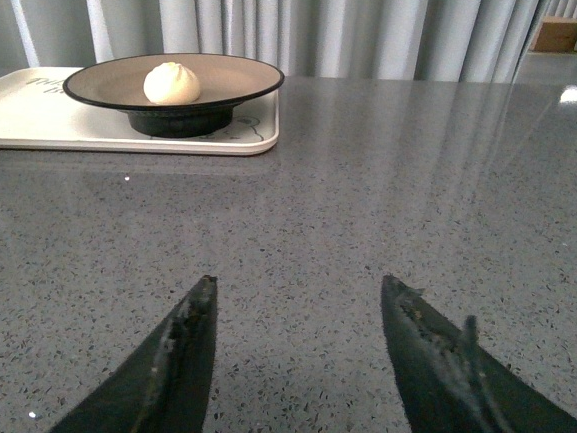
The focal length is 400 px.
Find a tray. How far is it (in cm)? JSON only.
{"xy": [22, 110], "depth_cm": 47.8}
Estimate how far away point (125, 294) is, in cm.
21.9
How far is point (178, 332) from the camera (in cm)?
7.5
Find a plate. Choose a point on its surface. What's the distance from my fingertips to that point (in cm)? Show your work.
Where the fingertips would meet: at (290, 287), depth ≈ 10.0 cm
Plate: at (233, 80), depth ≈ 47.4 cm
Ahead = object depth - fingertip depth = 47.4 - 10.0 = 37.4 cm
Right of the fingertips ≈ -3.9 cm
Down from the fingertips ≈ -16.2 cm
Distance = sqrt(ahead^2 + right^2 + down^2) = sqrt(37.4^2 + (-3.9)^2 + (-16.2)^2) = 40.9 cm
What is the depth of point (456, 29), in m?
0.60
